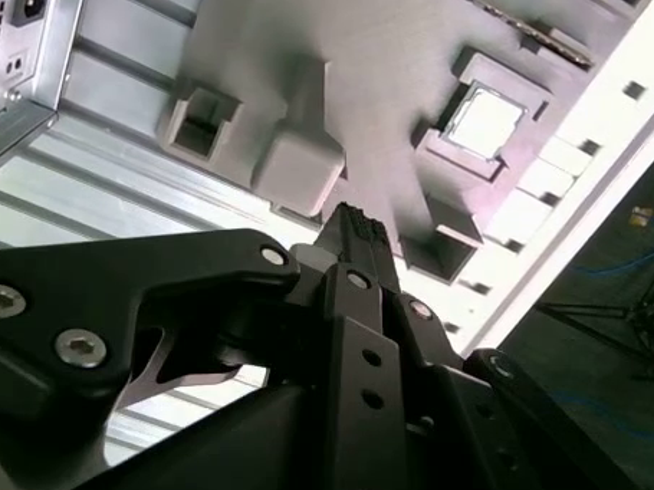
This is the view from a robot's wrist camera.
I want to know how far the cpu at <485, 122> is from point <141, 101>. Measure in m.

approx. 0.205 metres

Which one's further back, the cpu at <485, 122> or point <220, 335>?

the cpu at <485, 122>

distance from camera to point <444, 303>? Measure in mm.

approx. 426 millimetres

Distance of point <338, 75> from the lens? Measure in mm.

approx. 335 millimetres

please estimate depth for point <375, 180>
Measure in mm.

approx. 368 millimetres

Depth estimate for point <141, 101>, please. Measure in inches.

approx. 13.6 inches

